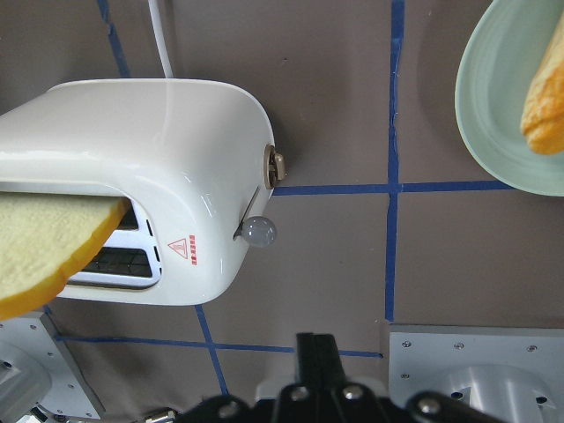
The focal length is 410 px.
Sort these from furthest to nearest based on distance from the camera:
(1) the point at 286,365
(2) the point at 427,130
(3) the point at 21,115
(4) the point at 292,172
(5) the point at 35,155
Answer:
1. (1) the point at 286,365
2. (4) the point at 292,172
3. (2) the point at 427,130
4. (3) the point at 21,115
5. (5) the point at 35,155

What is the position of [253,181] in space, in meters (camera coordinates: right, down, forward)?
(-0.027, -0.022, 0.320)

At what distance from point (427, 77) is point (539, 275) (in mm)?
246

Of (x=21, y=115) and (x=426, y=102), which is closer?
(x=21, y=115)

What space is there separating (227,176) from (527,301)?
36.7cm

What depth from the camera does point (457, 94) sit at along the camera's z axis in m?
0.319

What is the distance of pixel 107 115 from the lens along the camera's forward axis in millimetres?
294

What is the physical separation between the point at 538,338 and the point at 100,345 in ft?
1.942

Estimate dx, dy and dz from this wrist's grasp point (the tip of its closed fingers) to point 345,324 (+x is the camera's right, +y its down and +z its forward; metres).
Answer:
(0.061, 0.084, 0.348)

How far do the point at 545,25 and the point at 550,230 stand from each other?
0.194m

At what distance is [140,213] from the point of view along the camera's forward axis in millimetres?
259

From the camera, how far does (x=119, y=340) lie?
23.67 inches

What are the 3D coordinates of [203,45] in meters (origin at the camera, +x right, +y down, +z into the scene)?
(-0.073, -0.142, 0.353)

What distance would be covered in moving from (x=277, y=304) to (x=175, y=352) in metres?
0.197

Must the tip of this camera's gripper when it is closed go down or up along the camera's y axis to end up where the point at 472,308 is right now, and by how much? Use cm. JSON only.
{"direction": "down", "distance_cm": 5.3}

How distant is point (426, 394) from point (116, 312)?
1.782ft

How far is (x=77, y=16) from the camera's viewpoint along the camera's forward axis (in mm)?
357

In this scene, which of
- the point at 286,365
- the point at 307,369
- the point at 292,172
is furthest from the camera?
the point at 286,365

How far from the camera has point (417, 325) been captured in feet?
1.602

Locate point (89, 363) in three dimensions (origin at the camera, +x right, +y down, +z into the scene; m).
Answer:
(-0.315, 0.247, 0.648)

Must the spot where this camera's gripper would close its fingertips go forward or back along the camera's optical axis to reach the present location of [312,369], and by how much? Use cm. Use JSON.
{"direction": "back", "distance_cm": 3.2}

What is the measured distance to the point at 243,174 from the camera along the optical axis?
0.986ft

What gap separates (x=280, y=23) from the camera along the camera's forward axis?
0.333 metres

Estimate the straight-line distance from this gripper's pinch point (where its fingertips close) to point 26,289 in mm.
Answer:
160

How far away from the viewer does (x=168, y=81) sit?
1.163 ft

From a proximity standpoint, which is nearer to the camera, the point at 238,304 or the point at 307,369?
the point at 307,369

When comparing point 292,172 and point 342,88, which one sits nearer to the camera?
point 342,88
